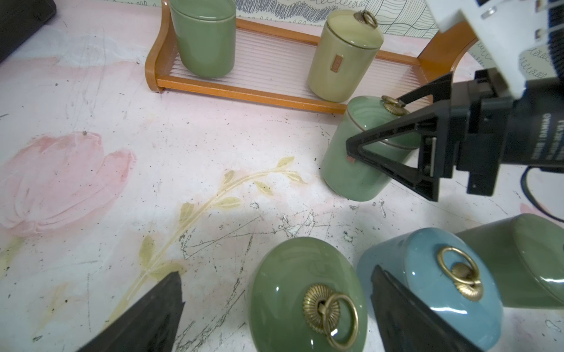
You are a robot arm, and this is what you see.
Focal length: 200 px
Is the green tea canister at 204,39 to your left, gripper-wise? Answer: Yes
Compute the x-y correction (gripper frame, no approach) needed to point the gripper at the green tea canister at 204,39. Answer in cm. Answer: Left 8.6 centimeters; up 11.2 centimeters.
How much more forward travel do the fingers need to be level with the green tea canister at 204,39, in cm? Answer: Approx. 20.9 centimeters.
